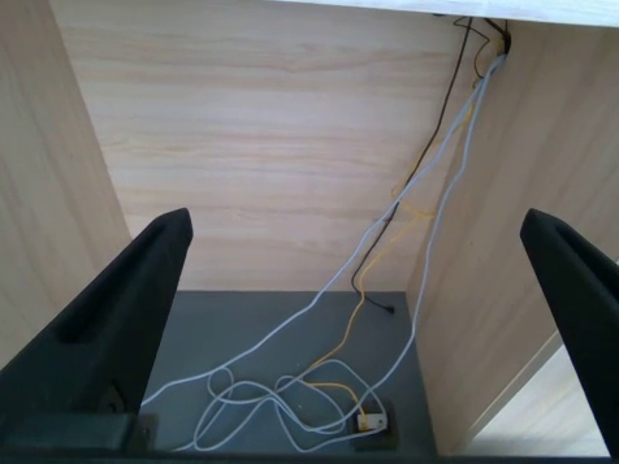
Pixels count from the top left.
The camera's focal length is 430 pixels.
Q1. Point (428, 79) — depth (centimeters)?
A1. 78.5 cm.

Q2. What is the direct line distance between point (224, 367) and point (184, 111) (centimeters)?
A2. 57.6 cm.

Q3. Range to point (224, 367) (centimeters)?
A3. 103.7 cm.

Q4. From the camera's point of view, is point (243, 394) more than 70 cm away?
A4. Yep.

